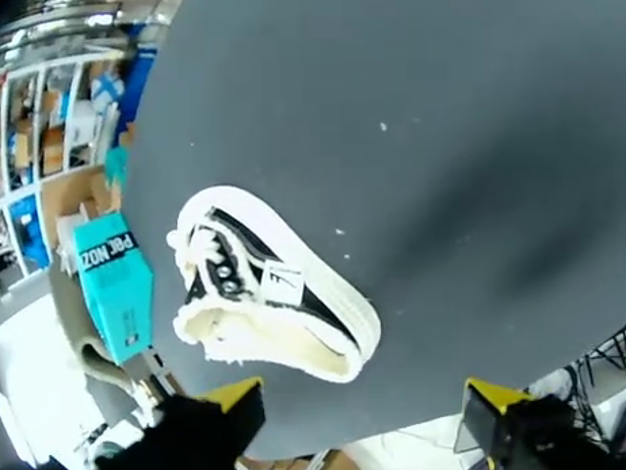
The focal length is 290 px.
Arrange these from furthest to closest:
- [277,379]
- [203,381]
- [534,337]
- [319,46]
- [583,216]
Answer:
[203,381] → [277,379] → [319,46] → [534,337] → [583,216]

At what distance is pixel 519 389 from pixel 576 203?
0.169m

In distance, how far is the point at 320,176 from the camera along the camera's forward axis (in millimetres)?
245

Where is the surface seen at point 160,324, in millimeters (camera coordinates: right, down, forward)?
(-398, 207, 626)

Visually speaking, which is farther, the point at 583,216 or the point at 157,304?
the point at 157,304

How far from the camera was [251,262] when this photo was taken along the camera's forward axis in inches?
9.60

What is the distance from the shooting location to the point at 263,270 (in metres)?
0.238

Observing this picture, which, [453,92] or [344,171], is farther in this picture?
[344,171]

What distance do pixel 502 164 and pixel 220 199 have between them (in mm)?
256

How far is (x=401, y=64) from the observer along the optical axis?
0.593ft

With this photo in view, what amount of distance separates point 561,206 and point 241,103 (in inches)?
12.07

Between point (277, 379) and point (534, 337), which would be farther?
point (277, 379)

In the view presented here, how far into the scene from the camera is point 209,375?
0.528 metres

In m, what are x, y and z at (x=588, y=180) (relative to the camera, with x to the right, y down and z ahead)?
(0.177, -0.046, 0.119)

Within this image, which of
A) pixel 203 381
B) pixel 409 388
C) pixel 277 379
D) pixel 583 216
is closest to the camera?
pixel 583 216

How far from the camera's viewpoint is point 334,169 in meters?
0.236

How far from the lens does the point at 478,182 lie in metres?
0.170

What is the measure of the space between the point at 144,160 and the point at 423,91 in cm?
48.8

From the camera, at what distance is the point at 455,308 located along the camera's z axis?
19.9 centimetres

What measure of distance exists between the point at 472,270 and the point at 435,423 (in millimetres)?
1290

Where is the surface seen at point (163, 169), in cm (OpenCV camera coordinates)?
(-24.8, -11.3, 41.4)

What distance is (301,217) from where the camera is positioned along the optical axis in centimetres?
26.8

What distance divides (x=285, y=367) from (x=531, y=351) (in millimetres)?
298
